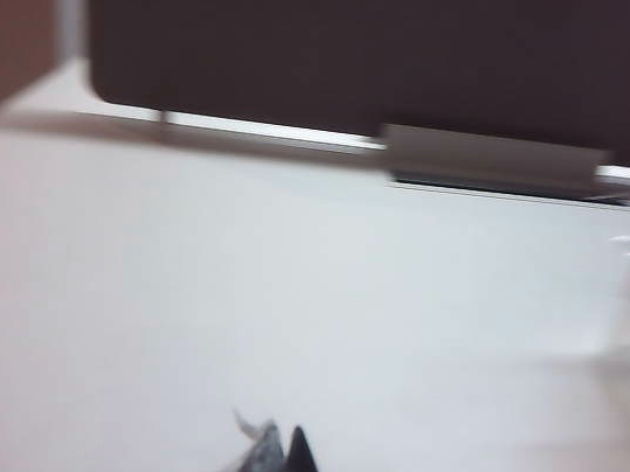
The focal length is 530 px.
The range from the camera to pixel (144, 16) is 69 centimetres.
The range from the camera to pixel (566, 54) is 76 centimetres.
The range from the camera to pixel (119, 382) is 33 centimetres.
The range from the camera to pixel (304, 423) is 32 centimetres.
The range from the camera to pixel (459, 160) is 80 centimetres.
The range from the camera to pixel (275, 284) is 45 centimetres.
